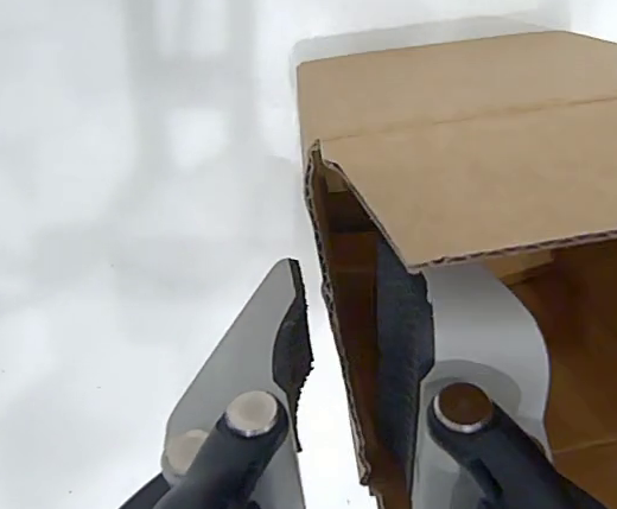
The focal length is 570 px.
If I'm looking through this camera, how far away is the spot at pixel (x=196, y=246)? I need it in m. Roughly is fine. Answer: approx. 0.19 meters
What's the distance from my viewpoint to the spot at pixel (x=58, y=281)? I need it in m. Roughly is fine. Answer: approx. 0.20 meters
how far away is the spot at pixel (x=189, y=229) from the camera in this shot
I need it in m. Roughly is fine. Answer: approx. 0.19 meters
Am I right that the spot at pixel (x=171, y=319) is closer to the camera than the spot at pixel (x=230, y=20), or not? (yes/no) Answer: no
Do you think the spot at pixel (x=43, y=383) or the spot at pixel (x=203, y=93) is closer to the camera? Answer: the spot at pixel (x=203, y=93)
